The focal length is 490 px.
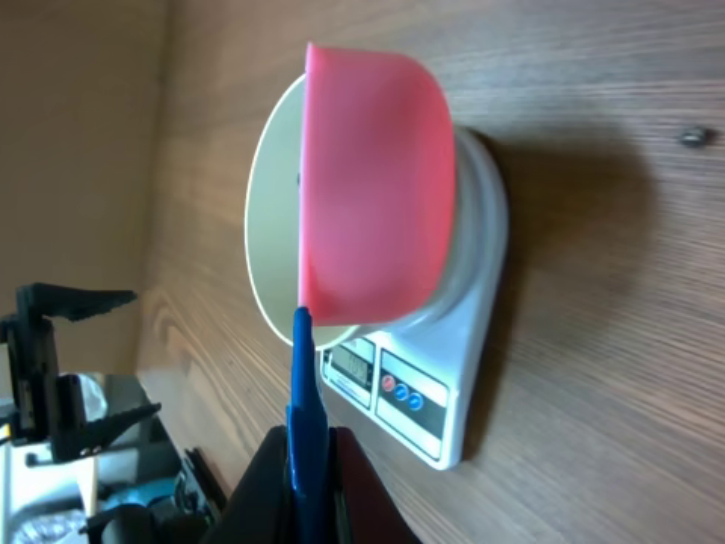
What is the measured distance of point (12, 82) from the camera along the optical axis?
783 millimetres

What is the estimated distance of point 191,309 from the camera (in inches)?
29.49

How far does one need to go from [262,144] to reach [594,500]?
0.292m

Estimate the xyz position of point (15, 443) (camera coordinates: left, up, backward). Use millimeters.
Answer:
(253, -125, -332)

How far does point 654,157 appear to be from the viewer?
0.243 metres

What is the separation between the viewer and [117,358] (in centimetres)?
101.2

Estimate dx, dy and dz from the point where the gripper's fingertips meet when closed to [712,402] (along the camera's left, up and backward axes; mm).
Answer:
(-159, -21, -130)

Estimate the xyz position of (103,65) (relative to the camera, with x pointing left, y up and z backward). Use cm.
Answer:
(47.9, 38.2, -85.7)

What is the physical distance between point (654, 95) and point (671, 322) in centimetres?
10.7

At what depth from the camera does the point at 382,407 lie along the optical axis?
1.192 ft

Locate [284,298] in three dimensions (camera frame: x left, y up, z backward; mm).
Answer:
(56, -19, -345)

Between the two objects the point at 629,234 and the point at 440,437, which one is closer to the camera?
the point at 629,234

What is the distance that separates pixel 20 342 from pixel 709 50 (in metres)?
0.452

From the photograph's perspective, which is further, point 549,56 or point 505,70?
point 505,70

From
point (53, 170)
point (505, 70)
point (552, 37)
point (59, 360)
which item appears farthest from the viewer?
point (59, 360)

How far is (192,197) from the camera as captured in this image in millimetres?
760

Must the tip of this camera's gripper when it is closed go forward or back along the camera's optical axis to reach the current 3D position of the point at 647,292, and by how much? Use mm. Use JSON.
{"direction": "forward", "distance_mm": 151}

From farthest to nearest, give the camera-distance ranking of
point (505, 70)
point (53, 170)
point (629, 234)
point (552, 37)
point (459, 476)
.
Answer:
point (53, 170), point (459, 476), point (505, 70), point (552, 37), point (629, 234)

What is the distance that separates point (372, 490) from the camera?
2.69 inches

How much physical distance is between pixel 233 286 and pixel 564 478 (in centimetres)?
45.4

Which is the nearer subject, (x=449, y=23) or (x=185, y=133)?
(x=449, y=23)

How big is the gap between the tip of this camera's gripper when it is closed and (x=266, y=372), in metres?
0.468

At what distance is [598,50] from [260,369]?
1.454ft

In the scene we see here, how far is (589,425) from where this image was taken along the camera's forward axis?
0.868 feet

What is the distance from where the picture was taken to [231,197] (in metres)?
0.634

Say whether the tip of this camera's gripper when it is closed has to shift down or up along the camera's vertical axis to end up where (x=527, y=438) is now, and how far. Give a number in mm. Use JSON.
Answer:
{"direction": "down", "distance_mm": 62}
